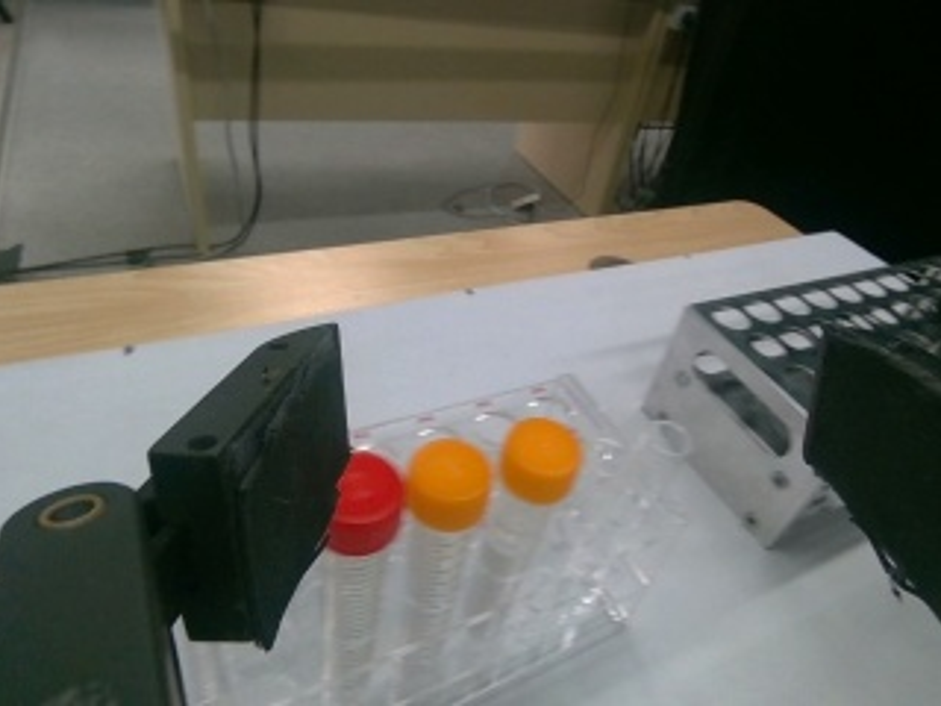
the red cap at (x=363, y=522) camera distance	13.1 centimeters.
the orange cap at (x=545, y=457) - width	1.9 centimeters.
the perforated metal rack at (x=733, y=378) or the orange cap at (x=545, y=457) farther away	The perforated metal rack.
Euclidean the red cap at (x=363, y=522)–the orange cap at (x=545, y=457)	4.9 centimeters.
